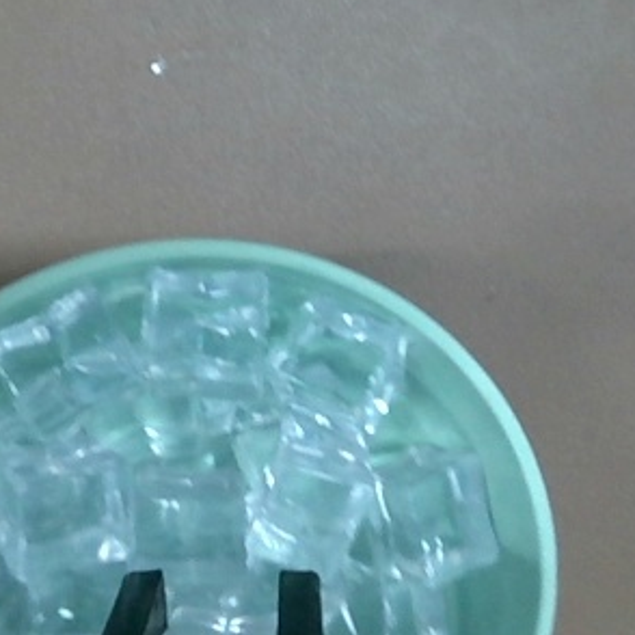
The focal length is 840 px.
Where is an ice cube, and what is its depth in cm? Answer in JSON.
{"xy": [57, 515], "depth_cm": 16.6}
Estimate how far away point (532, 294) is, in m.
0.204
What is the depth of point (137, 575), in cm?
15.4
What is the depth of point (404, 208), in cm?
19.8
